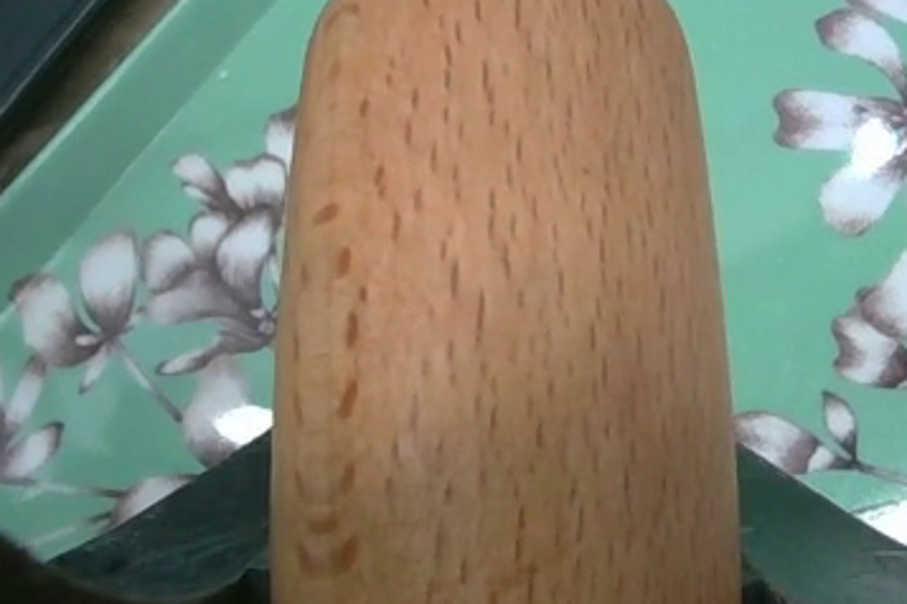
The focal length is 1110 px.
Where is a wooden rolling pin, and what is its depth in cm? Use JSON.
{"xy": [509, 303], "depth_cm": 7.4}
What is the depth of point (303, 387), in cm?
7.4
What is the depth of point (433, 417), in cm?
7.1
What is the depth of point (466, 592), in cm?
6.7
